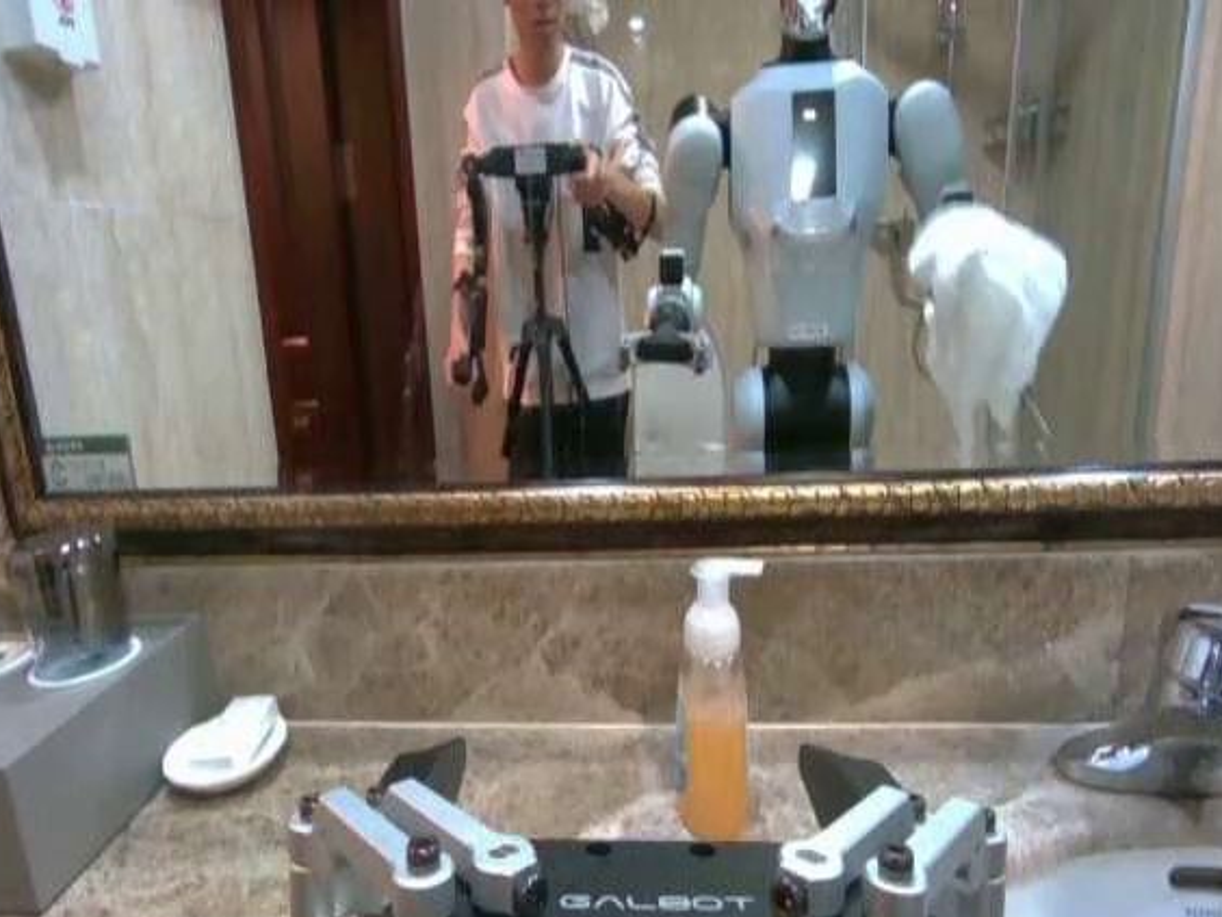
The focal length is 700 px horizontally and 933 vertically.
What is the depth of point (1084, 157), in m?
2.336
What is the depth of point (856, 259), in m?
1.177
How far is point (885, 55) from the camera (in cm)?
238.1
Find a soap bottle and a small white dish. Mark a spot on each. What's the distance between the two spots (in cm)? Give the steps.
Soap bottle: at (711, 694), depth ~ 49.6 cm
Small white dish: at (191, 779), depth ~ 55.5 cm
Gap in the image plane ~ 40.7 cm
Depth gap = 55.5 - 49.6 = 5.9 cm
Distance = sqrt(gap in the image plane**2 + depth gap**2) = sqrt(40.7**2 + 5.9**2) = 41.1 cm
